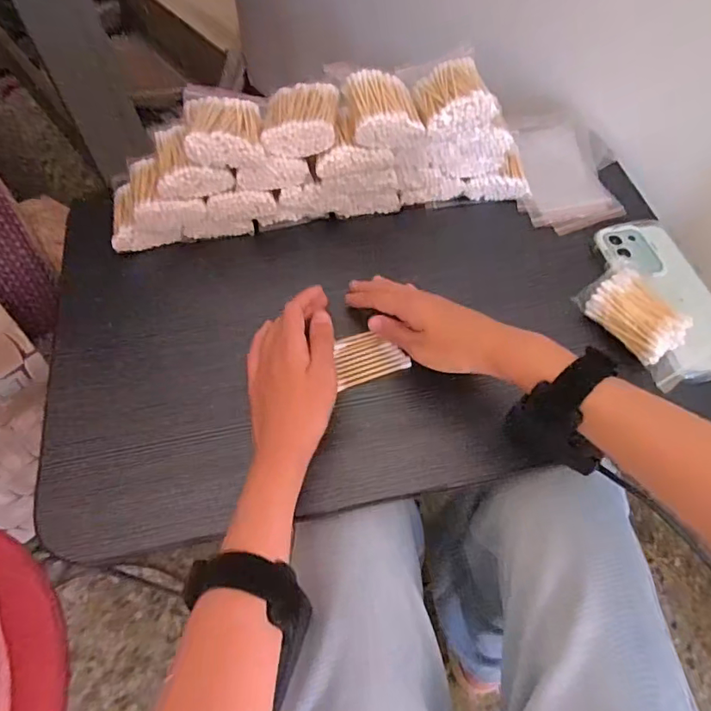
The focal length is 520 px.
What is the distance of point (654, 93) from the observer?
0.571 metres

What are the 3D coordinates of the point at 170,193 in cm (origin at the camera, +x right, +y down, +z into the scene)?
(-16.1, -14.1, 45.5)

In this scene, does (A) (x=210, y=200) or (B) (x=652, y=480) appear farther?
(A) (x=210, y=200)

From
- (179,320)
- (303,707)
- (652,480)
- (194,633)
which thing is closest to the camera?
(194,633)

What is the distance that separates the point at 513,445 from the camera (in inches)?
15.08

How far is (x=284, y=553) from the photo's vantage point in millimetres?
321

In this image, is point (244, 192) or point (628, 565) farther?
point (244, 192)

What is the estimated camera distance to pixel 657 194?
60.6 cm

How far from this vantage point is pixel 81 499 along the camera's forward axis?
40.9cm

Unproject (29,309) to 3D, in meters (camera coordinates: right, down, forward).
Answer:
(-0.316, -0.045, 0.508)

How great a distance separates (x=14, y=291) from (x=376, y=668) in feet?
1.486

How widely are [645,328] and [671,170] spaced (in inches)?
11.00

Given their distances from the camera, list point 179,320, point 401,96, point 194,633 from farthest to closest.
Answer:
point 179,320
point 401,96
point 194,633

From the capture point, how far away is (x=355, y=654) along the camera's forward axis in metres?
0.349

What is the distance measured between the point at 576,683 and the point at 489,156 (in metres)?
0.442

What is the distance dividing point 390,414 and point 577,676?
22.2 centimetres

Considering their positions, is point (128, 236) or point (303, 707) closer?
point (303, 707)

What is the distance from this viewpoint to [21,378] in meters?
0.541

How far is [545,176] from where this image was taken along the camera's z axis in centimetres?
56.9

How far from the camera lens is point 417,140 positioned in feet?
1.484

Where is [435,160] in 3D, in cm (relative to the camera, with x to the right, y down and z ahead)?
(7.5, -18.2, 48.2)

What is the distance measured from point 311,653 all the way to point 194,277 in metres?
0.358

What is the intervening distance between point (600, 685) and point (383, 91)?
0.486m
